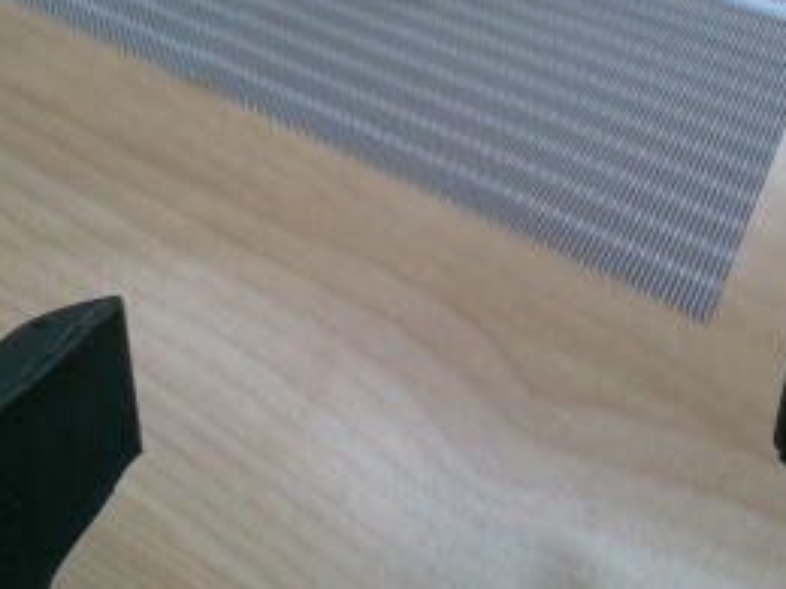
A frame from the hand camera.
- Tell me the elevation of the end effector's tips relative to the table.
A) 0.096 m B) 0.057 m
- B
